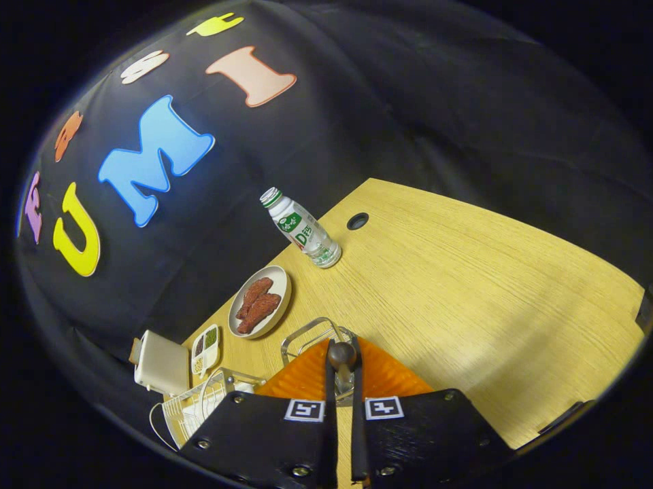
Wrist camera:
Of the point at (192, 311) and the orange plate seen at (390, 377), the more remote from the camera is the point at (192, 311).
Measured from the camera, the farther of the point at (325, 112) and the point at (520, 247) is the point at (325, 112).
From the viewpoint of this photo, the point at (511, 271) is 197 millimeters away.
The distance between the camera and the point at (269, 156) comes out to 556 millimeters.
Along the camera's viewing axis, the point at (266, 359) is 342 millimeters out.
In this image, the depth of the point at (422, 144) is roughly 588 millimeters.
